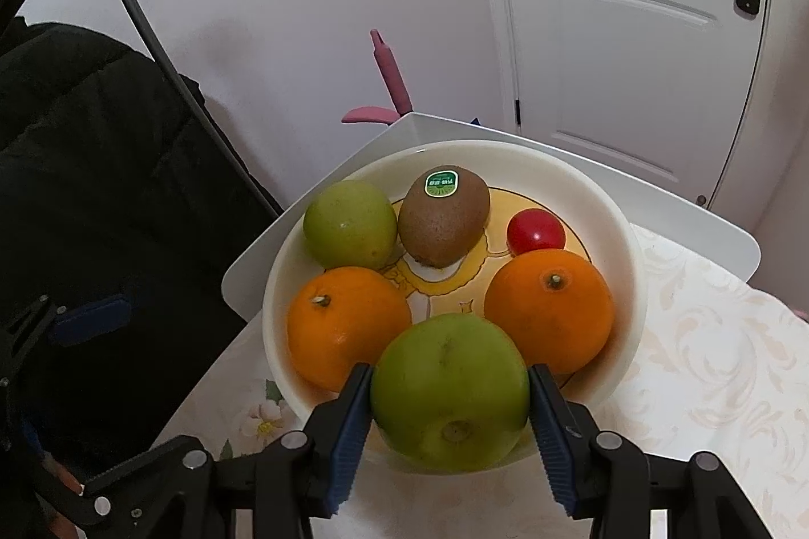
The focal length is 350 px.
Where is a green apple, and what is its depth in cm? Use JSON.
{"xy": [448, 385], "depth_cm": 9.3}
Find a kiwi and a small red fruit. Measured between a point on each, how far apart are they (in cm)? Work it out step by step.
Kiwi: pixel (445, 207), depth: about 18.0 cm
Small red fruit: pixel (531, 228), depth: about 17.6 cm
Difference across the image: about 4.6 cm
Depth difference = 18.0 - 17.6 = 0.4 cm
Total distance = sqrt(difference across the image^2 + depth difference^2) = sqrt(4.6^2 + 0.4^2) = 4.6 cm
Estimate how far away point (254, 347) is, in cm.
19.3
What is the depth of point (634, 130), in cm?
91.7
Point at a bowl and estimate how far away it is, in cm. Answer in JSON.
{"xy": [521, 177], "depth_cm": 21.1}
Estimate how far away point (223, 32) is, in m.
0.39
